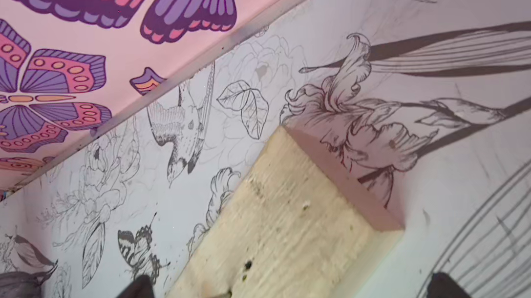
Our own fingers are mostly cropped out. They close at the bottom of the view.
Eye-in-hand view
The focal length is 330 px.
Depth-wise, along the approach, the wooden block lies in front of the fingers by 7 centimetres.
